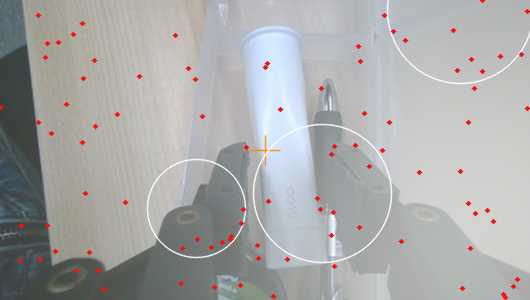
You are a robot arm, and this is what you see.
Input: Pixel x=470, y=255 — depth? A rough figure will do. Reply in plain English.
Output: 55mm.
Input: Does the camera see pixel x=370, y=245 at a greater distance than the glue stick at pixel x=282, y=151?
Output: no
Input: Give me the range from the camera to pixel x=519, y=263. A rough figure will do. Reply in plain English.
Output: Around 122mm.
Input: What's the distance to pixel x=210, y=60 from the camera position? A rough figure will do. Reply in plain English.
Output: Roughly 143mm.
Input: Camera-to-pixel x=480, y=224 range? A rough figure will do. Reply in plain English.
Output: Depth: 125mm.
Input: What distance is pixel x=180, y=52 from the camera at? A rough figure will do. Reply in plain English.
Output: It's 145mm away.
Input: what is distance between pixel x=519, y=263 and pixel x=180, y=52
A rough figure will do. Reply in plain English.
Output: I'd say 174mm.
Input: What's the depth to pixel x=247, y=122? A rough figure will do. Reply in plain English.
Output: Depth: 136mm.
